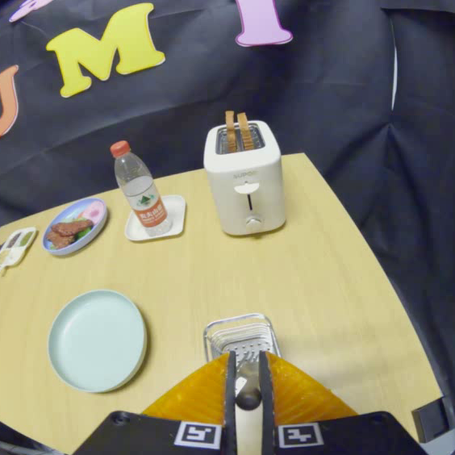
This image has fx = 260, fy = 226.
Question: What gripper opening do I need for the white toaster located at (244, 170)?
Answer: 4.4 inches.

Question: which of the plate located at (97, 333) and the small white tray located at (136, 235) does the camera see from farther away
Answer: The small white tray.

Question: Estimate depth: the white toaster located at (244, 170).
Answer: 14.5 inches.

